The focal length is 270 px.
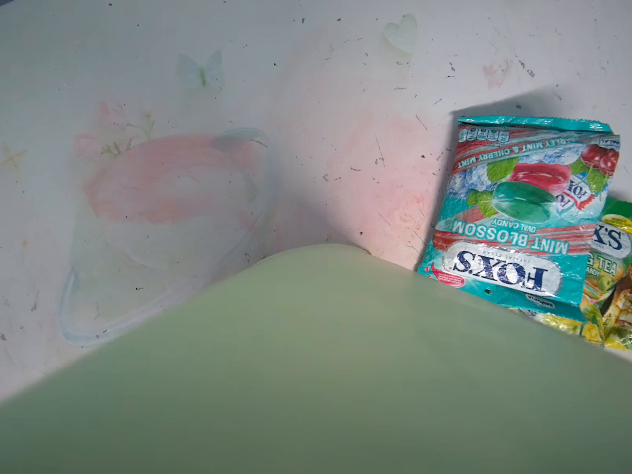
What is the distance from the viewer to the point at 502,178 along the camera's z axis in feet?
0.74

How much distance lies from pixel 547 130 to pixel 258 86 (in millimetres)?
258

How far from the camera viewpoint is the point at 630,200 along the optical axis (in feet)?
0.89

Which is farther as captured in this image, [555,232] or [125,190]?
[125,190]

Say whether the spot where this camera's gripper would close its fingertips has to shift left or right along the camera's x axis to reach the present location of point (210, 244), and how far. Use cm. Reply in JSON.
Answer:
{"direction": "left", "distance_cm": 10.5}

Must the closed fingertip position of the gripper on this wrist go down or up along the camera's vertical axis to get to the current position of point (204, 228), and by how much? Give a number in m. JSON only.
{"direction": "up", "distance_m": 0.063}

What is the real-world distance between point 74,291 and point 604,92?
553 mm

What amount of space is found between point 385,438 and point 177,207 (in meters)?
0.26

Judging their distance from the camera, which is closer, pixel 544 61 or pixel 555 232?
pixel 555 232

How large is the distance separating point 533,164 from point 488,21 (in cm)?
14.4

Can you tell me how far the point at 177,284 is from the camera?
0.861 feet

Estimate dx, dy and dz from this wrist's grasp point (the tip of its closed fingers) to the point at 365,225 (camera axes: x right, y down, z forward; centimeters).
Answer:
(4.8, -6.5, 17.4)

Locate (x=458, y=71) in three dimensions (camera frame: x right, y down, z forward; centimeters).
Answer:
(13.7, -14.9, 26.5)

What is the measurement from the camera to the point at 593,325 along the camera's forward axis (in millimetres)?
245

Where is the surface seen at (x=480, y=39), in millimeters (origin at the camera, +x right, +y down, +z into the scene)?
(158, -176, 265)

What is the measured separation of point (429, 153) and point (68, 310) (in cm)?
38.3

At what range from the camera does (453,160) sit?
0.873 feet

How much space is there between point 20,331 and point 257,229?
251mm

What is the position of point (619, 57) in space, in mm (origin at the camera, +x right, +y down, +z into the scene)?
(298, -164, 269)

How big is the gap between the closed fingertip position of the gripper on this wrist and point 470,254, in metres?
0.20

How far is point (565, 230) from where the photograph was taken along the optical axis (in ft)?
0.71

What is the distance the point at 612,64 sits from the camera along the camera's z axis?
26.9 cm

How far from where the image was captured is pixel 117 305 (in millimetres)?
261

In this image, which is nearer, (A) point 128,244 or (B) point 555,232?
(B) point 555,232

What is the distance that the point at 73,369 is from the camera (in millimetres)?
56
